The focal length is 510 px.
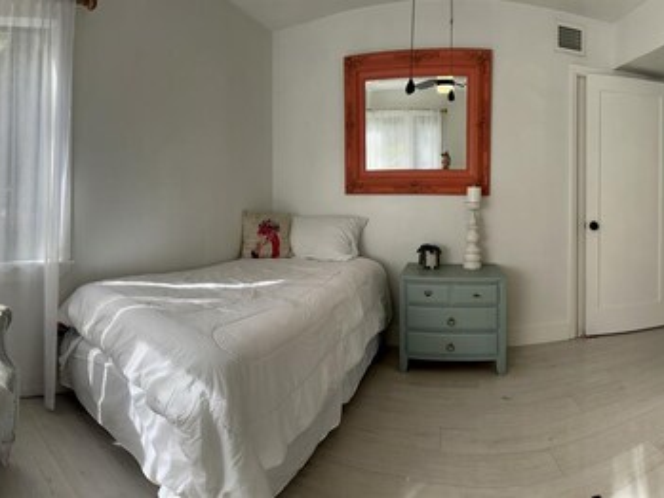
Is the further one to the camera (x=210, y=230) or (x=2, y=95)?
(x=210, y=230)

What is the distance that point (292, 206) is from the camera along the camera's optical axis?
12.7 feet

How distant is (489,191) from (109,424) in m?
2.66

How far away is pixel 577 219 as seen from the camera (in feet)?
11.6

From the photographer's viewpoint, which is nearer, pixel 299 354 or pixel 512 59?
pixel 299 354

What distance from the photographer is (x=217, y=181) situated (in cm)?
340

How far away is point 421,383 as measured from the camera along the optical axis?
9.46ft

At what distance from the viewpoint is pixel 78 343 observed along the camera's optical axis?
2.52 meters

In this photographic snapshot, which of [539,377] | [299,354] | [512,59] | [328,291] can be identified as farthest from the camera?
[512,59]

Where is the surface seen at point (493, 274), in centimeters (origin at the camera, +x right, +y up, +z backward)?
(100, -16, -304)

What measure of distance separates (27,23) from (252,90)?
4.60 feet

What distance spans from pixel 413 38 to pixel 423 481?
286 cm

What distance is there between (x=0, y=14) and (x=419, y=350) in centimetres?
275

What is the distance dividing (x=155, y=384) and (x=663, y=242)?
371cm

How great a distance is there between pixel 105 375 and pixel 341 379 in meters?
1.00

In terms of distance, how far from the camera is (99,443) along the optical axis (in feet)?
7.43

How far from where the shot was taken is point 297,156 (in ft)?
12.6

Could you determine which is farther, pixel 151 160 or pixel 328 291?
pixel 151 160

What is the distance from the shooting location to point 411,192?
3561 mm

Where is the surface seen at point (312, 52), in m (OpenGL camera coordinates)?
(-0.13, 1.45, -3.75)

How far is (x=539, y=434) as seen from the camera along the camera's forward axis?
2.19 metres

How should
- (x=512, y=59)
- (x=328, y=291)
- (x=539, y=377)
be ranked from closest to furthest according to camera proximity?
(x=328, y=291)
(x=539, y=377)
(x=512, y=59)

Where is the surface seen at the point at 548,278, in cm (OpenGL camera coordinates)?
(156, -21, -351)
